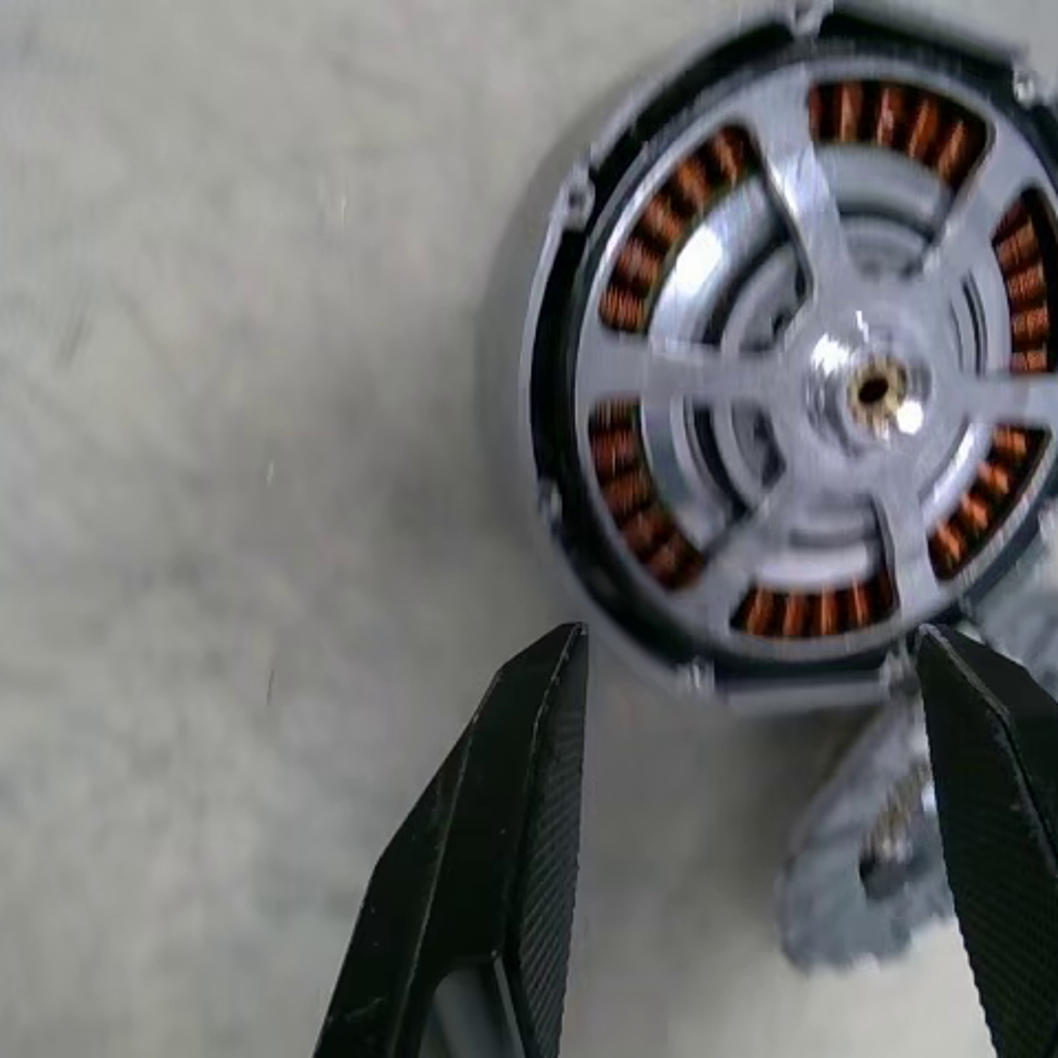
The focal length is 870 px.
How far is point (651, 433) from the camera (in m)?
0.113
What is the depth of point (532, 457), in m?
0.113
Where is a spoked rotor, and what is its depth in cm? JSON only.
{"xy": [834, 397], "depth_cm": 11.5}
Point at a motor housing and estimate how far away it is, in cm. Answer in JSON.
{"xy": [569, 441], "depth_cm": 11.1}
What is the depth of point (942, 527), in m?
0.128
